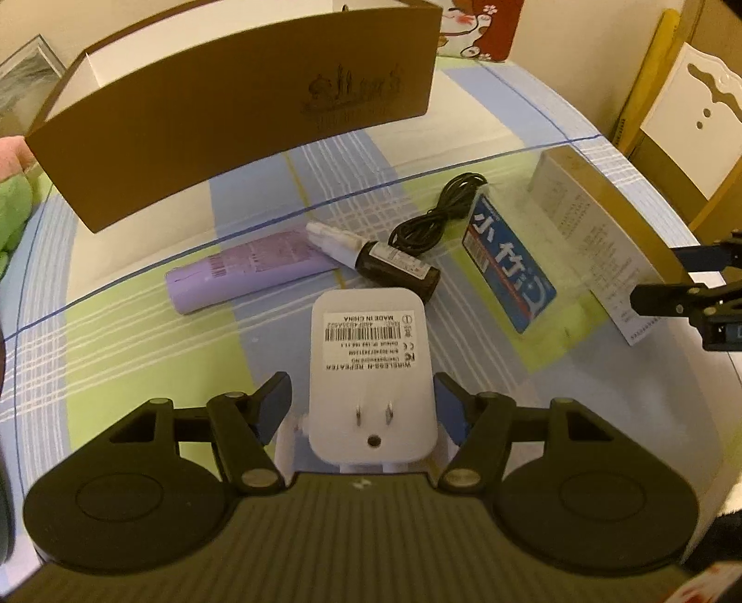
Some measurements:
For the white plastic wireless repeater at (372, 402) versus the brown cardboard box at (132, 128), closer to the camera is the white plastic wireless repeater.
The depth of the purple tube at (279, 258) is 210 mm.
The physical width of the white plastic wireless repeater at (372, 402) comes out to 49 mm.
